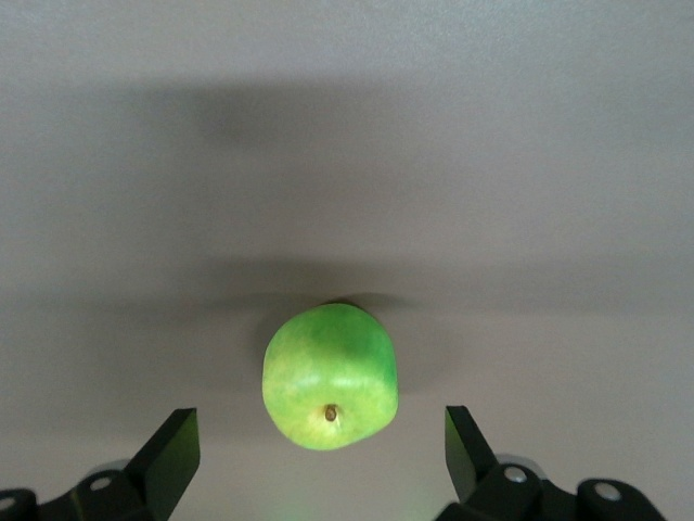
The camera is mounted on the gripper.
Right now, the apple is 2.1 inches from the gripper tips.
